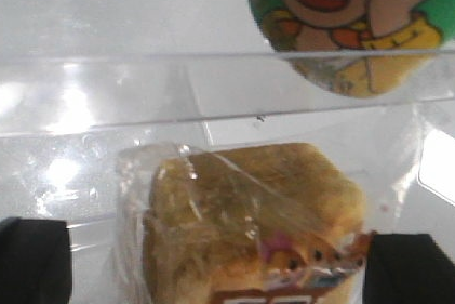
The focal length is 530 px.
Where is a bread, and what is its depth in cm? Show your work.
Pixel: (248, 225)
Edge pixels: (145, 271), (357, 259)
Apparent size = √((357 - 145)² + (271 - 259)²) = 212 px
Actual size ≈ 6.1 cm
Distance from the camera = focal length × actual size / apparent size = 530 × 6.1 / 212 = 15.2 cm
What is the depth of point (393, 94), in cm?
17.9
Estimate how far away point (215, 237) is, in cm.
14.1
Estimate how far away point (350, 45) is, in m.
0.153
